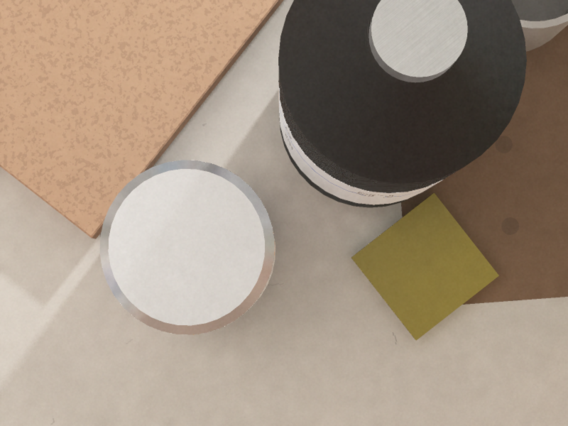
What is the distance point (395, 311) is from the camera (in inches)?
34.07

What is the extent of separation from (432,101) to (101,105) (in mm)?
289

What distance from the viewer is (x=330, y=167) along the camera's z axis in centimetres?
67.6

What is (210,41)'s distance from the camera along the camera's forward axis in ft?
2.802

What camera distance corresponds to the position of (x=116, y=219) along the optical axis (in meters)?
0.763

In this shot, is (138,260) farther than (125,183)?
No

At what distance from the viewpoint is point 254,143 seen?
0.875m

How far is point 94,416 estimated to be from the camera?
870 millimetres

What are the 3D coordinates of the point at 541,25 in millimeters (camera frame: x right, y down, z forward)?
(112, -81, 786)

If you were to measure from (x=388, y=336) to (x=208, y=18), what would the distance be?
17.4cm

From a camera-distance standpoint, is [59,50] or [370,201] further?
[59,50]

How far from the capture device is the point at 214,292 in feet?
2.501

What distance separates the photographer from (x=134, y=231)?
0.763 m

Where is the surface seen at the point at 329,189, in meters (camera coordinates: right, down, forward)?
(0.020, -0.010, 0.808)

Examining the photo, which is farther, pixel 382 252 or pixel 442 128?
pixel 382 252

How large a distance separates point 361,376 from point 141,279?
15.4 centimetres

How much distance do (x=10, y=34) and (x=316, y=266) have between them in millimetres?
182
